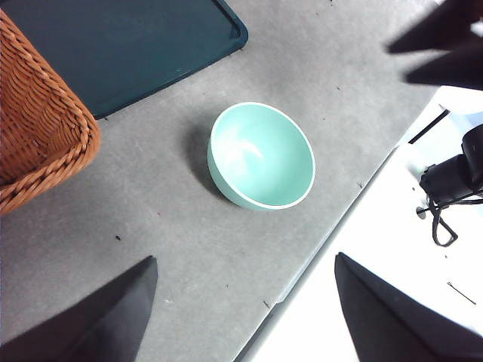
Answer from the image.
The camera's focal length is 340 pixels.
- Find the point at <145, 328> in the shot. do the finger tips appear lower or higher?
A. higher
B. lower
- A
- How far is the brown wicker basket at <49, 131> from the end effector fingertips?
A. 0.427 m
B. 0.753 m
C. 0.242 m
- C
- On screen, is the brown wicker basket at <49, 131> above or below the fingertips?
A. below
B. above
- B
